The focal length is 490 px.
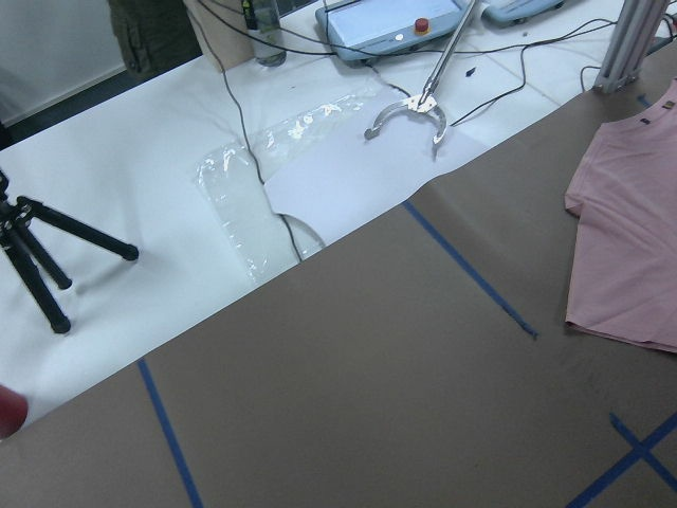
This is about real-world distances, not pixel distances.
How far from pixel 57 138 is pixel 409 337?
0.868 m

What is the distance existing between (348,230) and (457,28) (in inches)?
20.20

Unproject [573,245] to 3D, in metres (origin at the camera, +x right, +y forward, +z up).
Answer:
(0.298, 0.625, 0.015)

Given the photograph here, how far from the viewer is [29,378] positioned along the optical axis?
0.726 meters

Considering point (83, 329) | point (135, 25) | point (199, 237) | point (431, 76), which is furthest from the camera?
point (135, 25)

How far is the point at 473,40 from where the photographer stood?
40.97 inches

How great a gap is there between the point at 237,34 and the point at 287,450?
84.4 centimetres

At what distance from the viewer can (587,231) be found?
0.634 m

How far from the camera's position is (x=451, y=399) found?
53.7 centimetres

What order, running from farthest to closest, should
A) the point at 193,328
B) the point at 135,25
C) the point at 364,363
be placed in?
1. the point at 135,25
2. the point at 193,328
3. the point at 364,363

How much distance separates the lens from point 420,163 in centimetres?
86.1

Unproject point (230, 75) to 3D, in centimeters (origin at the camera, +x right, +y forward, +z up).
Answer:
(-23.6, 106.6, 39.3)

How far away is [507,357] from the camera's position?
55.6 centimetres

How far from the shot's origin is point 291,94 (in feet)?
3.310

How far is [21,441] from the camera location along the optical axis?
1.856ft

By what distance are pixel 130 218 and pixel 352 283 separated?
47.0 centimetres

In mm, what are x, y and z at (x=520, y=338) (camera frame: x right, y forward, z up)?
(209, 567, -94)

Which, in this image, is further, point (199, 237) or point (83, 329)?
point (199, 237)

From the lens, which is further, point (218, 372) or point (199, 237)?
point (199, 237)

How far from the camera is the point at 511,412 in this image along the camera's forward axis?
523 mm

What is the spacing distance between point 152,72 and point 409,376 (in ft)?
3.843

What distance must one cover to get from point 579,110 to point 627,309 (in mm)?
338

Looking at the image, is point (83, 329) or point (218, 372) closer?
point (218, 372)
